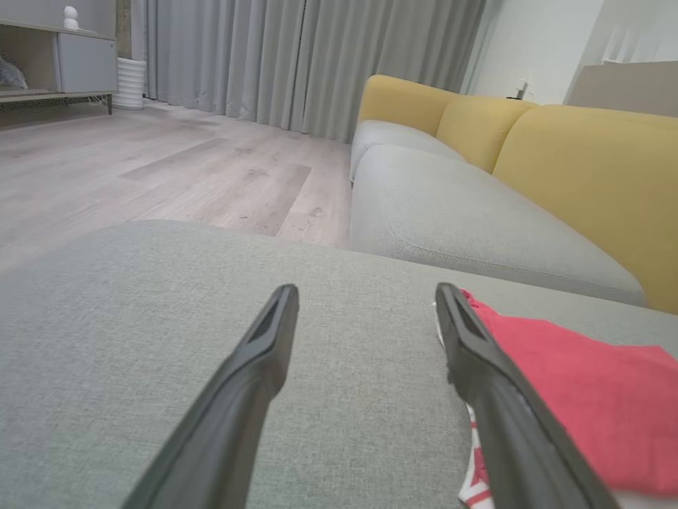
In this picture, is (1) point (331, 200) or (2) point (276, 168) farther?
(2) point (276, 168)

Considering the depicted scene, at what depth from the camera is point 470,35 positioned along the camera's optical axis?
10.371 ft

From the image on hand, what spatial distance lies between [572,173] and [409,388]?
107.5cm

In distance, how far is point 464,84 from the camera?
10.791 feet

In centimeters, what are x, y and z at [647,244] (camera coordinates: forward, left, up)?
(68.5, -67.1, 2.2)

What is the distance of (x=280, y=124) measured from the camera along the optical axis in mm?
3553

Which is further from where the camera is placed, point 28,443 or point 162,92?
point 162,92

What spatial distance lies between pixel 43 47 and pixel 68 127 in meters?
0.418

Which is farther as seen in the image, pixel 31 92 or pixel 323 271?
pixel 31 92

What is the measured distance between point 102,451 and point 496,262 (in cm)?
57.7

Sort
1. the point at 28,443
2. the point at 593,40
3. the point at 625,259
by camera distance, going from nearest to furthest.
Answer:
1. the point at 28,443
2. the point at 625,259
3. the point at 593,40

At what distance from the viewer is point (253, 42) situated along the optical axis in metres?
3.253

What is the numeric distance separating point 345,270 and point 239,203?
1.230 meters

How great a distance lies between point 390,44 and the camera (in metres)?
3.217

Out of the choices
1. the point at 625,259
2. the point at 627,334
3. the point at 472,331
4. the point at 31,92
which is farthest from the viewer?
the point at 31,92

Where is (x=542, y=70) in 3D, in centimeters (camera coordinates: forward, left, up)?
(185.4, -113.7, 103.4)

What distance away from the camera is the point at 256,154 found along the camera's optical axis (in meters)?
2.347

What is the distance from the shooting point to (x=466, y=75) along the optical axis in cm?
325.2

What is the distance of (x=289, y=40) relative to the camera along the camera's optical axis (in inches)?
127.26

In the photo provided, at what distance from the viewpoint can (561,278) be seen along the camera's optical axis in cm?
58.6

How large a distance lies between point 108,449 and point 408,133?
7.089ft

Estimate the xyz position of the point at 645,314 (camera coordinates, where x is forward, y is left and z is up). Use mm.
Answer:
(408, -399, -78)

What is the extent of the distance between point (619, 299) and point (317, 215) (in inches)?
46.29
